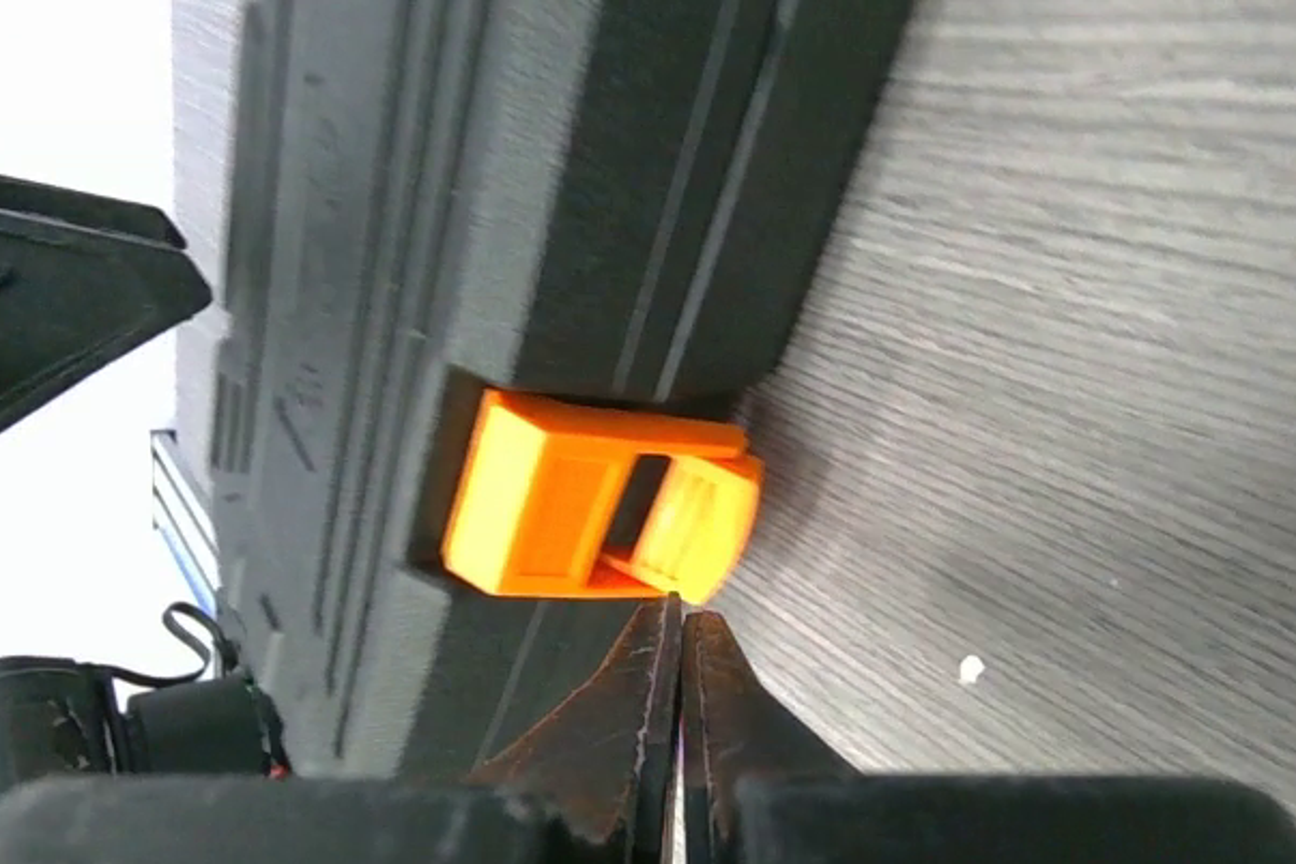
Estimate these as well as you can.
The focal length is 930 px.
Q: Let me know the length of the orange latch. No need to be exact.
A: Roughly 0.05 meters.
